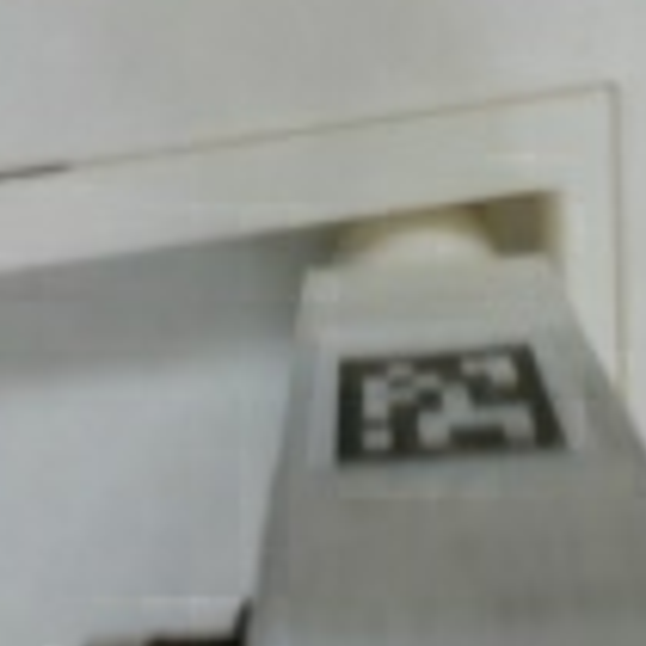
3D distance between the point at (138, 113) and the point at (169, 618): 0.056 m
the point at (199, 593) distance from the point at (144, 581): 0.009 m
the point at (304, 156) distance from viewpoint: 0.123 m
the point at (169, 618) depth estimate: 0.160 m
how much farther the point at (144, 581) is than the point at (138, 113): 0.037 m
